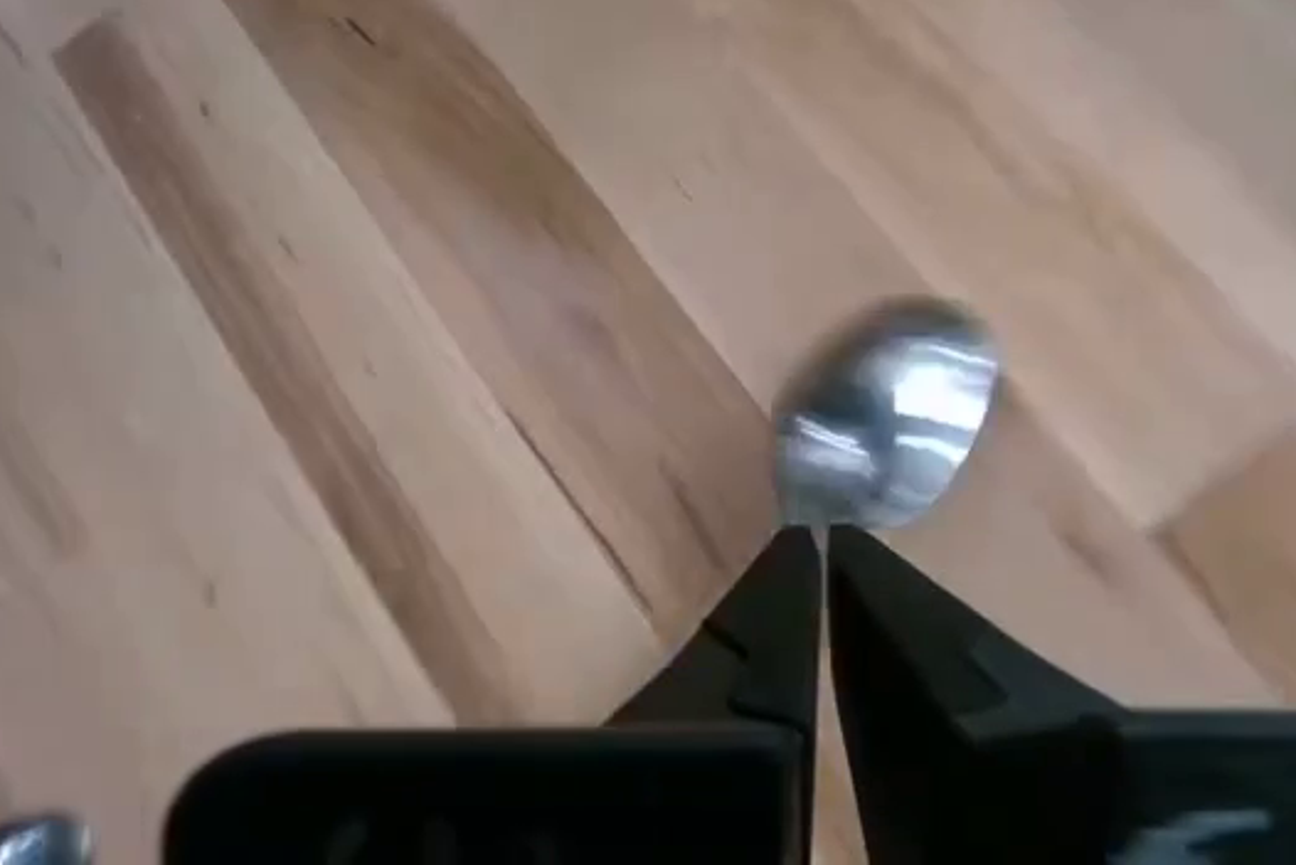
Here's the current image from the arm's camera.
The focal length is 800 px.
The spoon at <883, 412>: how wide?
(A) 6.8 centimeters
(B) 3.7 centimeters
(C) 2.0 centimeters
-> B
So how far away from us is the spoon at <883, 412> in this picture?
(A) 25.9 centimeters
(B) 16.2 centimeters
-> B
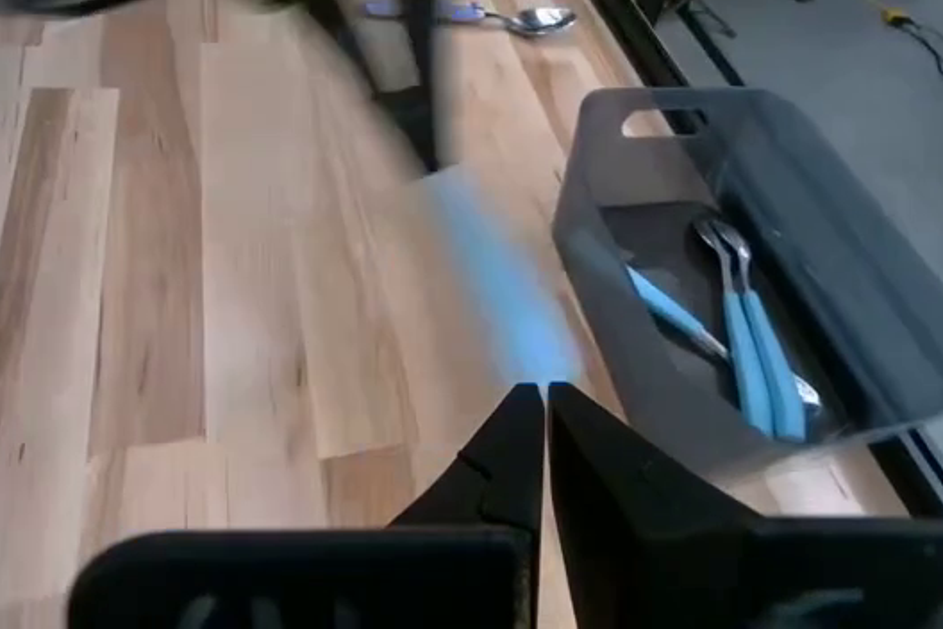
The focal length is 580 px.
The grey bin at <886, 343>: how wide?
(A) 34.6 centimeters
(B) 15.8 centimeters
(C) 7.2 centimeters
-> B
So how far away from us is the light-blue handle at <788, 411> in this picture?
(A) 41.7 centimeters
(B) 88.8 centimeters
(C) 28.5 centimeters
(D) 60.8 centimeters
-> C
